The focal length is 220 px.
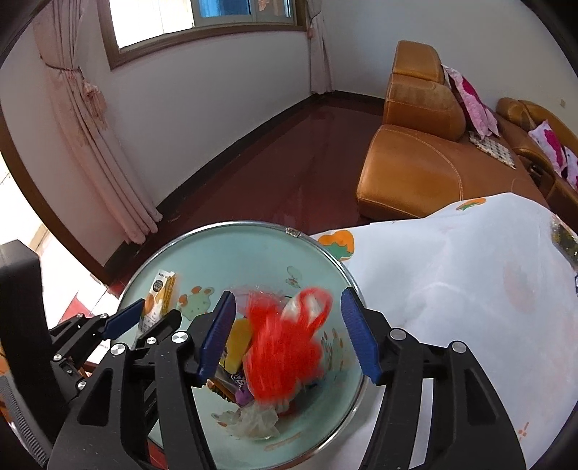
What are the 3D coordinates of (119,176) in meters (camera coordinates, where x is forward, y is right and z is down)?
(0.658, -0.640, -0.232)

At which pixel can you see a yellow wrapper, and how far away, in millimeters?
[238,342], 239 millimeters

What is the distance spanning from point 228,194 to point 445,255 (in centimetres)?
117.9

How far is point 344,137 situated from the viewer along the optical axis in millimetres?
1585

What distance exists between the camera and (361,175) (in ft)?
2.33

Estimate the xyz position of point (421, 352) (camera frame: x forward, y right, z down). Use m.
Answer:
(0.060, 0.048, 0.040)

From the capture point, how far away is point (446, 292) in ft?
0.45

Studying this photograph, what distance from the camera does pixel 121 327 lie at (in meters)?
0.14

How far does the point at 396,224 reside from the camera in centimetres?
29.9

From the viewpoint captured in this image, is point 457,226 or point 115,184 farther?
point 115,184

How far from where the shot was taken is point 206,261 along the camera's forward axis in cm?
22.9

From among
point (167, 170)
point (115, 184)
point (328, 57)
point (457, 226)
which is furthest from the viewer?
point (328, 57)

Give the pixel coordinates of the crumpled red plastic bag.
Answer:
(284,356)

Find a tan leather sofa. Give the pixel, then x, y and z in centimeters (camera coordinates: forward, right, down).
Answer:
(415,163), at (64.4, 44.7, -25.5)

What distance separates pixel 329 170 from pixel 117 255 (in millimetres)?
1276

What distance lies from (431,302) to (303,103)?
7.436 ft

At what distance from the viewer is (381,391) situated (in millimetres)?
111

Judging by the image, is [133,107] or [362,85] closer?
[133,107]

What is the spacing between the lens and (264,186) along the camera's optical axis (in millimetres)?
1240

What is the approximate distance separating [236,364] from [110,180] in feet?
2.71
